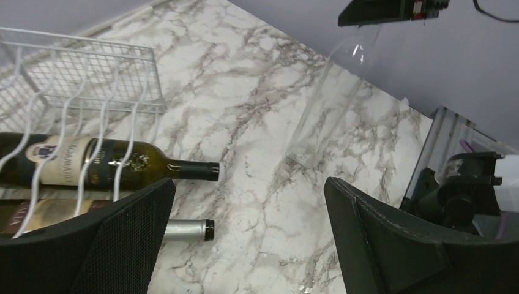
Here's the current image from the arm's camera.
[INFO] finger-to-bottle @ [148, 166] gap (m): 0.25
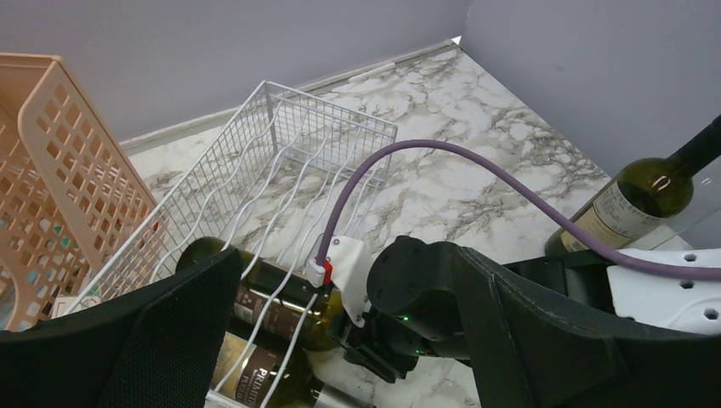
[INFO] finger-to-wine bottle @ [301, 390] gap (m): 0.29
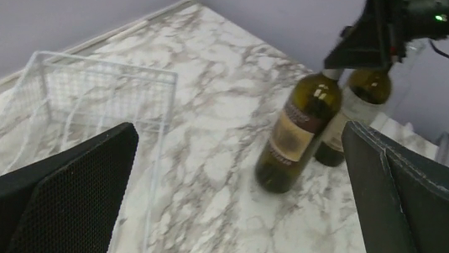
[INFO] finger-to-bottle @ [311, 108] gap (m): 0.35
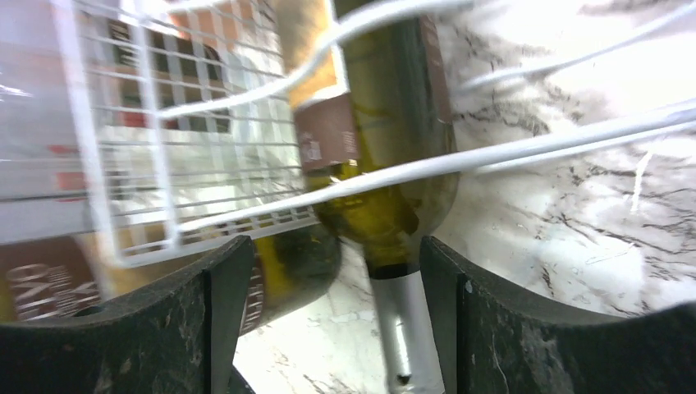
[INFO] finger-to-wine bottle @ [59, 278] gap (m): 0.10
